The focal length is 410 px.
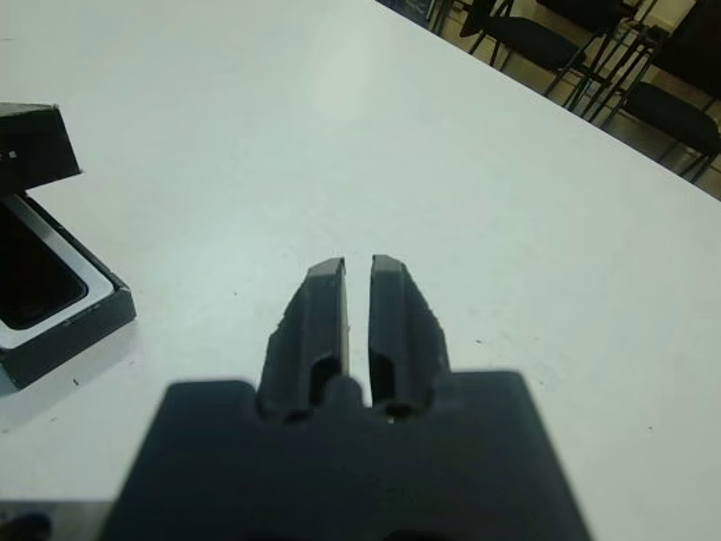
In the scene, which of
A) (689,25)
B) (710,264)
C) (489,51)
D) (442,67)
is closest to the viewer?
(710,264)

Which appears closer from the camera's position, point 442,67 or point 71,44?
point 71,44

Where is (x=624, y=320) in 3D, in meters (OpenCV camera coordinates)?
(0.178, 0.034, 0.276)

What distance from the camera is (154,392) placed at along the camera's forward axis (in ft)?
0.537

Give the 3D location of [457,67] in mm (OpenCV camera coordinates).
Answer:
(118, -247, 508)

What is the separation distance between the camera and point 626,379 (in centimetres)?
24.1

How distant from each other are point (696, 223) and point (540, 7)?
2544 millimetres

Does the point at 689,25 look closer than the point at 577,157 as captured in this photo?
No

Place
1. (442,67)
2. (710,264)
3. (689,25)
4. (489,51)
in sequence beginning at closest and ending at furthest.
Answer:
(710,264) → (442,67) → (689,25) → (489,51)

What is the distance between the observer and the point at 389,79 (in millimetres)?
431

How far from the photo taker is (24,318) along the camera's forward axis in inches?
5.75

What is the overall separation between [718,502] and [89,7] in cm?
57.4

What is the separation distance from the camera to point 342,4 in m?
0.549

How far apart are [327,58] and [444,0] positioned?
2.825 m

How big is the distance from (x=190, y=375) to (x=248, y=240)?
87mm

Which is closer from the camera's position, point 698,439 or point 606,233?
point 698,439

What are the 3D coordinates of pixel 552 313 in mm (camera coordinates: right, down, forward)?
(123, 27, 263)

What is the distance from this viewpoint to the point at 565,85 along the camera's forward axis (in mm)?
2406

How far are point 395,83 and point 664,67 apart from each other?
2.342 metres

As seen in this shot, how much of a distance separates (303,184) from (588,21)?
2.560m

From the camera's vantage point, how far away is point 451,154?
14.31 inches

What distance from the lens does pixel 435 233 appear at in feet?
0.929

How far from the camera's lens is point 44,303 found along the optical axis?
0.499 feet
